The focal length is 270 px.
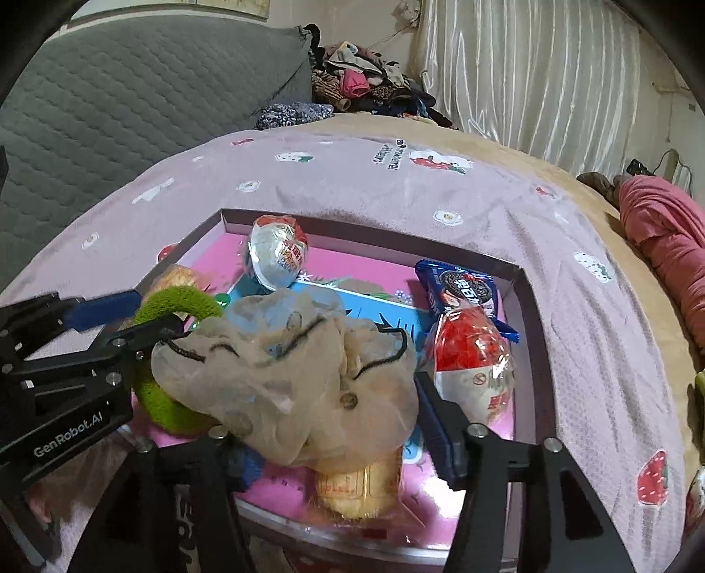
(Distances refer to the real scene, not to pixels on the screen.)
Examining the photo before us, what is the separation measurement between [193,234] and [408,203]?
0.808 ft

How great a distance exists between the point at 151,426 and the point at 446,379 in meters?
0.177

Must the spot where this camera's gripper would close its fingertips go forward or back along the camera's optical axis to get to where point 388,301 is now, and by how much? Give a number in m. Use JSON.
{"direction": "forward", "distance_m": 0.079}

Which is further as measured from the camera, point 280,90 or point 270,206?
point 280,90

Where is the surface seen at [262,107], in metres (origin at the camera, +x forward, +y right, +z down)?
(0.852, -0.363, -0.832)

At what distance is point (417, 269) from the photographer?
212 millimetres

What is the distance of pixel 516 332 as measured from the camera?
0.550ft

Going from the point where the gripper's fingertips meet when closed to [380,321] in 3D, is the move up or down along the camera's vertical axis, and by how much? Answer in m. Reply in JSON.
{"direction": "up", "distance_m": 0.026}

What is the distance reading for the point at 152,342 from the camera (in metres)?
0.105

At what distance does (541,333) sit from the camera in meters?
0.156

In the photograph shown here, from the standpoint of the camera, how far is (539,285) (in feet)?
0.742

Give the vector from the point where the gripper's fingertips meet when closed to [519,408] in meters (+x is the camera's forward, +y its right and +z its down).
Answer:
(0.014, 0.109, 0.029)

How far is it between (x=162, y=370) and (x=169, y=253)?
16.6 centimetres

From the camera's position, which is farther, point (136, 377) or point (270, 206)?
point (270, 206)

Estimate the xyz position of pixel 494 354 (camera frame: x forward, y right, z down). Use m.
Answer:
(0.115, 0.069, 0.022)

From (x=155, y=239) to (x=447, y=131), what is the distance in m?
1.222

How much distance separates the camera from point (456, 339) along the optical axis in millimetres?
123

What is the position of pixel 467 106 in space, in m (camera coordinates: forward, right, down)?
(1.534, 0.915, -1.572)

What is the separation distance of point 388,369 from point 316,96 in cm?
164.6

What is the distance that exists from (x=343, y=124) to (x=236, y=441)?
1.065 metres

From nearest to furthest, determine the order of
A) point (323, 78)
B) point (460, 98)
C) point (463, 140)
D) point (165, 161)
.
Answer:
point (165, 161), point (463, 140), point (323, 78), point (460, 98)

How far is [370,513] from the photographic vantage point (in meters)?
0.089

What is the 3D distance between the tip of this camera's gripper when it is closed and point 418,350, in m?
0.066

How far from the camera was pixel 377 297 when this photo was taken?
21.1 cm

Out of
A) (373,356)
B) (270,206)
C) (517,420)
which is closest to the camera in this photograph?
(373,356)

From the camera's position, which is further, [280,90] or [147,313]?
[280,90]

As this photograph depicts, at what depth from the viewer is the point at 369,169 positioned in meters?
0.399
